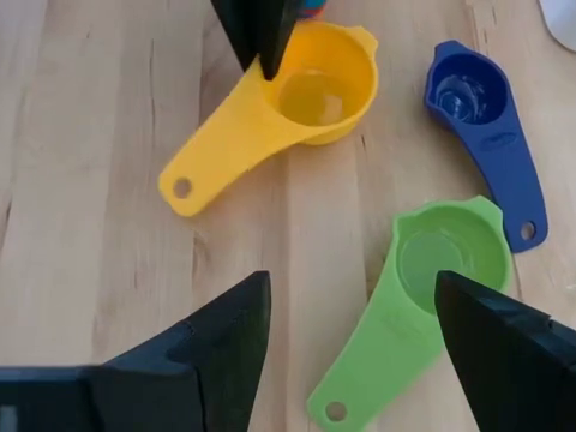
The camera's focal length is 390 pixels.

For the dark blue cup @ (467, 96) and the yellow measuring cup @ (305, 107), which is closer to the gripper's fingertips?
The yellow measuring cup

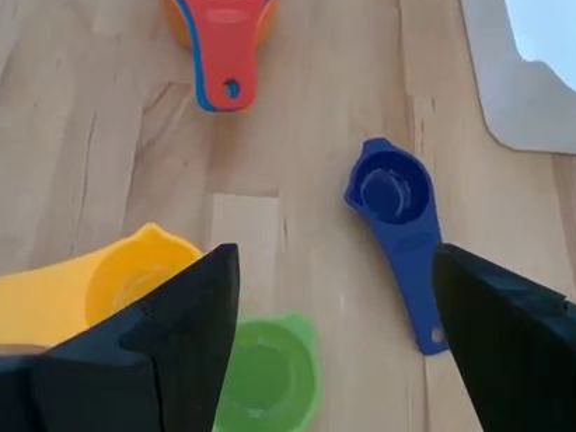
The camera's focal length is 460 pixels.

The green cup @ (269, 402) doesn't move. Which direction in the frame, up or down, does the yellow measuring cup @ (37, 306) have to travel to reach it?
Down

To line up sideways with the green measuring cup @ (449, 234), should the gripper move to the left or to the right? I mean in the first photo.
Right

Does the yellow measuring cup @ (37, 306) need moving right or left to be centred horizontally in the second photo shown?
Right

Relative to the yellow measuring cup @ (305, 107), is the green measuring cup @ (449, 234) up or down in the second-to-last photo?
Down

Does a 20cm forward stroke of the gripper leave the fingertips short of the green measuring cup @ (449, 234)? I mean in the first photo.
No

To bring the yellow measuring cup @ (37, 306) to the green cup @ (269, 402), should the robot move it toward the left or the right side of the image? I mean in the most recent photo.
Right

